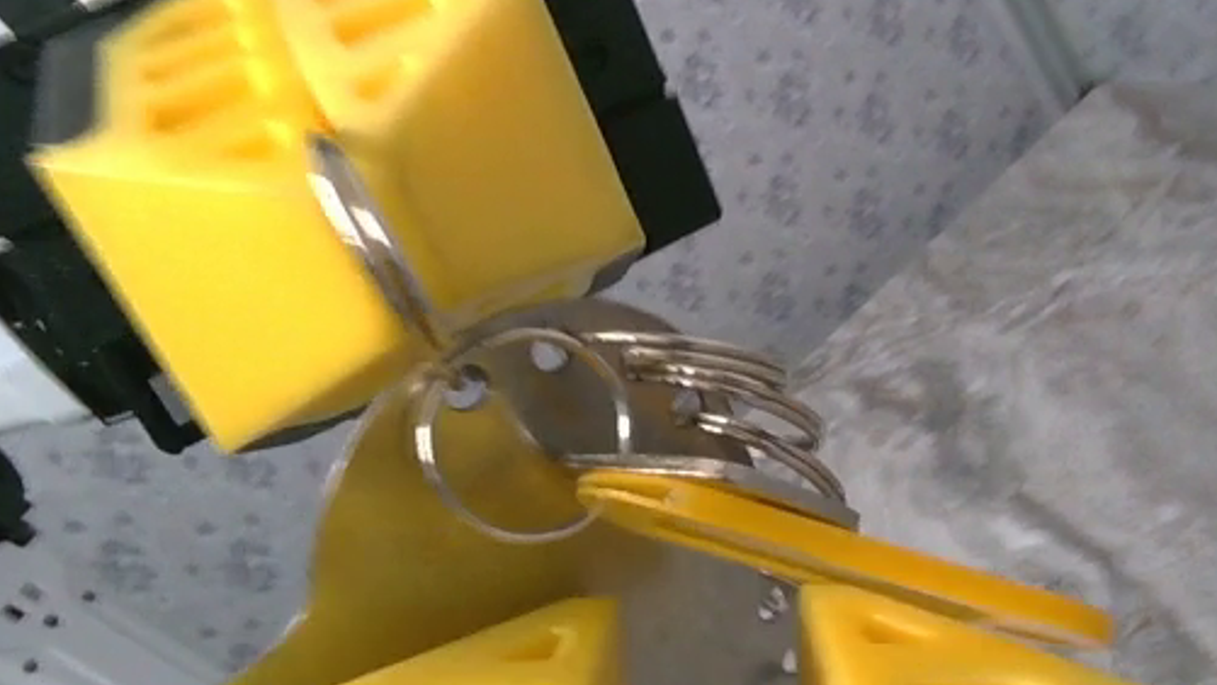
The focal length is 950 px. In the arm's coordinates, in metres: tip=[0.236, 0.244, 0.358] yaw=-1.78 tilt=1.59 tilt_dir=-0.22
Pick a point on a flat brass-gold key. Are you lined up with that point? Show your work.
Flat brass-gold key: pixel (841, 547)
Going straight down, the gripper lands at: (708, 634)
Error right in the image ~ 0.018 m
Error up in the image ~ -0.004 m
Image right, in the arm's axes = (cos(yaw), sin(yaw)) = (cos(-1.78), sin(-1.78)) = (-0.208, -0.978)
Image up, in the arm's axes = (-sin(yaw), cos(yaw)) = (0.978, -0.208)
Move = error right * image right + error up * image up = 0.018 * (-0.208, -0.978) + (-0.004) * (0.978, -0.208) = (-0.008, -0.017) m
New position = tip + move = (0.236, 0.244) + (-0.008, -0.017) = (0.228, 0.227) m
Length of the move = sqrt((-0.008)**2 + (-0.017)**2) = 0.019 m
Lined up (within 0.02 m)? 0.019 < 0.02, so yes
